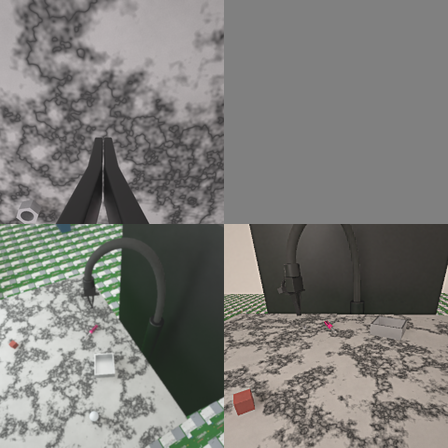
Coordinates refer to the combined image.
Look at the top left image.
> What is the depth gap between the gripper fingertips and the nut, along the approach direction only (centimetres)? Leave out the unit.
2.9
> Find the gripper displacement, left-right and up-down in the camera view, that aligns it with the nut. Answer in centimetres.
6.3 left, then 7.7 down
